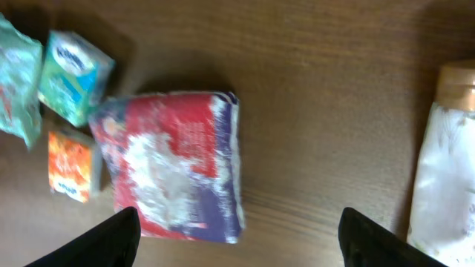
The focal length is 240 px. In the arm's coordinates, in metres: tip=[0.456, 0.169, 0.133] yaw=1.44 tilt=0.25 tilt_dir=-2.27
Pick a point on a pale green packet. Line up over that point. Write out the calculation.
Pale green packet: at (20, 48)
Where the gripper would land: (268, 126)
Error right in the image ~ -0.225 m
Error up in the image ~ 0.070 m
Image right, in the arm's axes = (cos(yaw), sin(yaw)) = (cos(1.44), sin(1.44)) = (0.130, 0.991)
Image up, in the arm's axes = (-sin(yaw), cos(yaw)) = (-0.991, 0.130)
Move = error right * image right + error up * image up = -0.225 * (0.130, 0.991) + 0.070 * (-0.991, 0.130) = (-0.099, -0.214) m
Target = tip + move = (0.456, 0.169) + (-0.099, -0.214) = (0.357, -0.045) m
Length of the move = sqrt((-0.099)**2 + (-0.214)**2) = 0.236 m
Lined up to begin with (within 0.02 m)? 0.236 >= 0.02, so no
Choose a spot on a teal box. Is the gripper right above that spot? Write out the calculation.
Teal box: at (78, 66)
Where the gripper would land: (268, 126)
Error right in the image ~ -0.175 m
Error up in the image ~ 0.055 m
Image right, in the arm's axes = (cos(yaw), sin(yaw)) = (cos(1.44), sin(1.44)) = (0.130, 0.991)
Image up, in the arm's axes = (-sin(yaw), cos(yaw)) = (-0.991, 0.130)
Move = error right * image right + error up * image up = -0.175 * (0.130, 0.991) + 0.055 * (-0.991, 0.130) = (-0.077, -0.166) m
Target = tip + move = (0.456, 0.169) + (-0.077, -0.166) = (0.379, 0.003) m
Length of the move = sqrt((-0.077)**2 + (-0.166)**2) = 0.183 m
Lined up (within 0.02 m)? 0.183 >= 0.02, so no
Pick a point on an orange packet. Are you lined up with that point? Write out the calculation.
Orange packet: at (75, 159)
Where the gripper would land: (268, 126)
Error right in the image ~ -0.202 m
Error up in the image ~ -0.042 m
Image right, in the arm's axes = (cos(yaw), sin(yaw)) = (cos(1.44), sin(1.44)) = (0.130, 0.991)
Image up, in the arm's axes = (-sin(yaw), cos(yaw)) = (-0.991, 0.130)
Move = error right * image right + error up * image up = -0.202 * (0.130, 0.991) + (-0.042) * (-0.991, 0.130) = (0.015, -0.206) m
Target = tip + move = (0.456, 0.169) + (0.015, -0.206) = (0.471, -0.037) m
Length of the move = sqrt(0.015**2 + (-0.206)**2) = 0.207 m
Lined up (within 0.02 m)? 0.207 >= 0.02, so no
